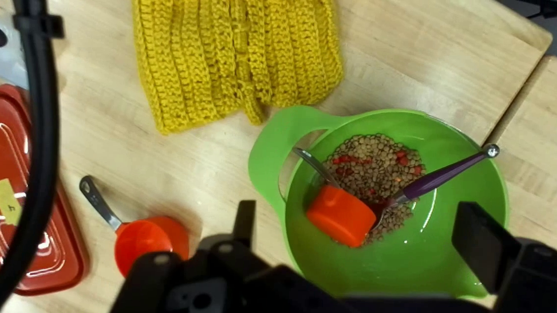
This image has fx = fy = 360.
- pixel of the purple-handled spoon: [433, 179]
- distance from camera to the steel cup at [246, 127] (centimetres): no steel cup visible
- the green bowl at [408, 265] observed depth (centimetres): 37.4
- orange-red cup position in the image: [342, 216]
